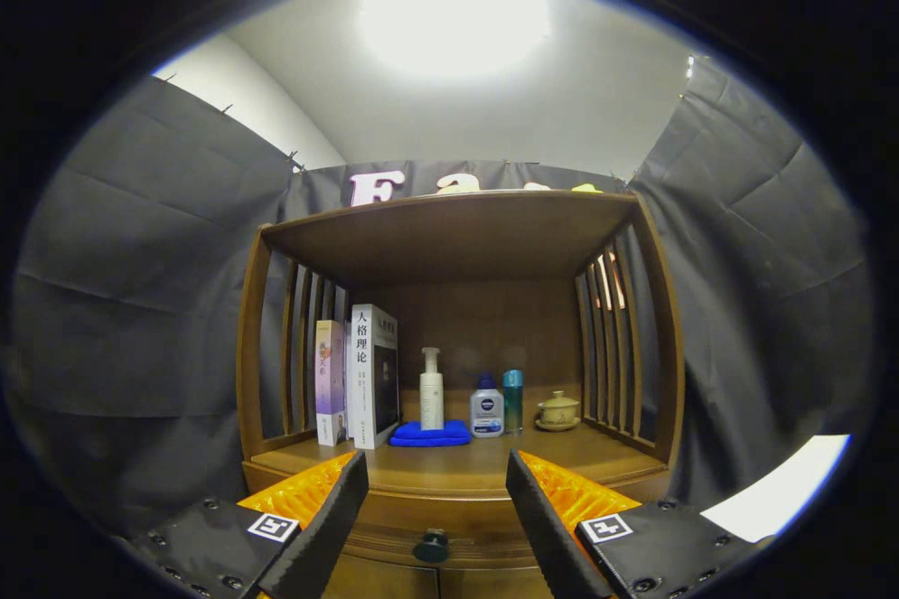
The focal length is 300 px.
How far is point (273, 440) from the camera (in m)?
0.379
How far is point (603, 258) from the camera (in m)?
0.463
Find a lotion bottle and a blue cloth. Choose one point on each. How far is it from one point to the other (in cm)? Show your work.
Lotion bottle: pixel (432, 378), depth ≈ 54.1 cm
Blue cloth: pixel (412, 436), depth ≈ 46.8 cm
Gap across the image ≈ 10.9 cm
Depth gap = 54.1 − 46.8 = 7.3 cm
Distance = √(gap across the image² + depth gap²) = √(10.9² + 7.3²) = 13.1 cm
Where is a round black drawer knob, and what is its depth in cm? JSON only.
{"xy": [432, 552], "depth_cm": 24.0}
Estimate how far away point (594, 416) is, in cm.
53.0
